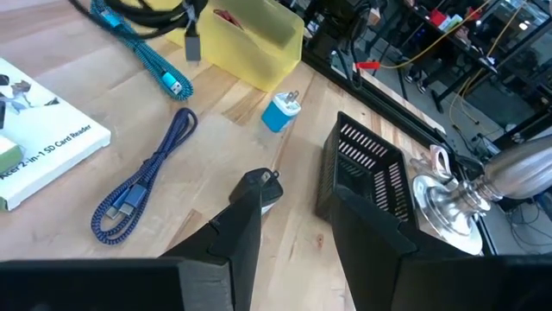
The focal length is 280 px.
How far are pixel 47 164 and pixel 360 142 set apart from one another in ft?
1.124

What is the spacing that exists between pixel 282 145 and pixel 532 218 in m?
3.715

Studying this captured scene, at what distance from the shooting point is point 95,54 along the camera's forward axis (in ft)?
0.968

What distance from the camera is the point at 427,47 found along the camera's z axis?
11.630 ft

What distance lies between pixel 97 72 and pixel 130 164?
11.7cm

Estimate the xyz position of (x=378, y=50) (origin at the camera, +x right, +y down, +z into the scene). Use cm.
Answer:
(138.1, -137.0, 372.2)

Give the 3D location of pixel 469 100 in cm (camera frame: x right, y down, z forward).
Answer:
(261.8, -70.8, 372.9)

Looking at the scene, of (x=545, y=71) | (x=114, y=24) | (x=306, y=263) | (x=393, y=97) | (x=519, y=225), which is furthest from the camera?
(x=545, y=71)

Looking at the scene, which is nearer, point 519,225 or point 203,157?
point 203,157

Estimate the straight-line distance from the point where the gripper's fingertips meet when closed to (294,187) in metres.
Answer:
0.212

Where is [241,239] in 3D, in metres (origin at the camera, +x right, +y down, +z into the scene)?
(-0.008, 0.021, 0.070)

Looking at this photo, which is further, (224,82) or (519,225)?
(519,225)

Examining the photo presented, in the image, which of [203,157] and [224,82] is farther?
[224,82]

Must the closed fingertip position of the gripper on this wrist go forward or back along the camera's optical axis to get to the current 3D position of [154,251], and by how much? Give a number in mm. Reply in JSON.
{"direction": "forward", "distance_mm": 95}

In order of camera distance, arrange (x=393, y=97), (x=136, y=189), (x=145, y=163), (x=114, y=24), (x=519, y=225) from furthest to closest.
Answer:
(x=519, y=225), (x=393, y=97), (x=114, y=24), (x=145, y=163), (x=136, y=189)

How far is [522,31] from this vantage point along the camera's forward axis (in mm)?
3323

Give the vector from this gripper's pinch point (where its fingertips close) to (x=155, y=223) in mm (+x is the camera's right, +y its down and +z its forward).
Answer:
(-103, 36, 109)

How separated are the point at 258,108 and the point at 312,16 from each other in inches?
11.84

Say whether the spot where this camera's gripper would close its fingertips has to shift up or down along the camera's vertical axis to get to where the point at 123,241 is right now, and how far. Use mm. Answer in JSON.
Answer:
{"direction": "down", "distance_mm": 44}

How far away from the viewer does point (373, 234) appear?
0.068 meters

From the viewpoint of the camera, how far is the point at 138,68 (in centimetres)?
31.5

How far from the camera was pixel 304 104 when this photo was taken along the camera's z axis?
451mm

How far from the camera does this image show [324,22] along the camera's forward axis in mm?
526

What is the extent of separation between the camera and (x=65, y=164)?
7.91 inches

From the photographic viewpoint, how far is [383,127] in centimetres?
54.8

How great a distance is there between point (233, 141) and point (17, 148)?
184 millimetres

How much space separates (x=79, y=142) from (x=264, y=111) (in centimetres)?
22.3
